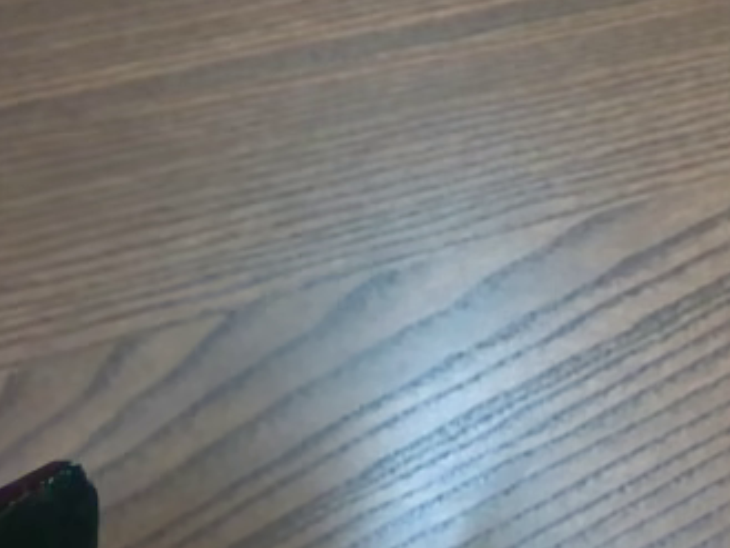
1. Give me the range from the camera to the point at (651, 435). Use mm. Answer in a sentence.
I'd say 228 millimetres.
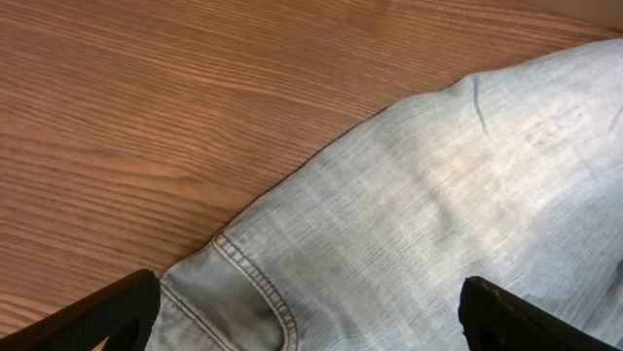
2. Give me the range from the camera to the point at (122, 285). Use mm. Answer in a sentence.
I'd say 80 millimetres.
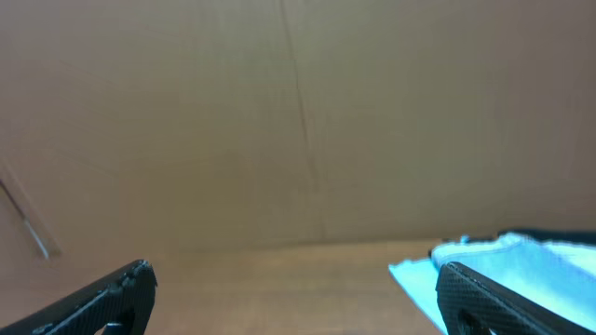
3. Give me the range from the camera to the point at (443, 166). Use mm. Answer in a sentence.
I'd say 628 millimetres.
